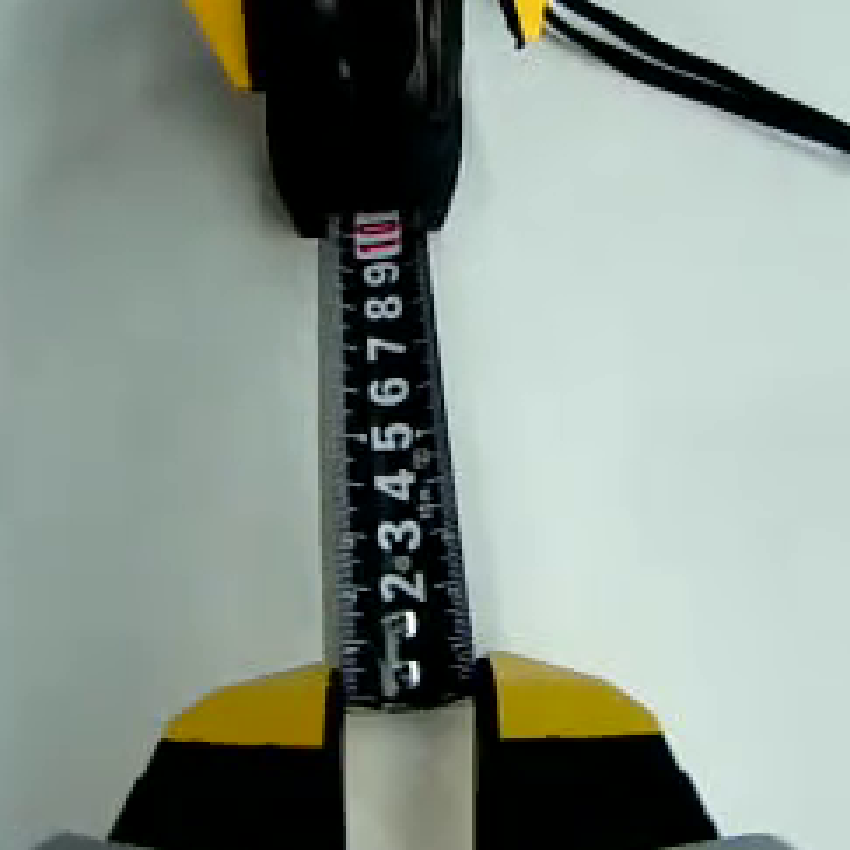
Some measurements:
### What width must the gripper clear to close on the black tape measure? Report lengths in mm. Roughly is fine. Tell me briefly.
About 23 millimeters.

### I'd like the distance from the camera to the black tape measure. Report lengths in mm. Roughly is fine. Tell me briefly.
128 millimeters, roughly.

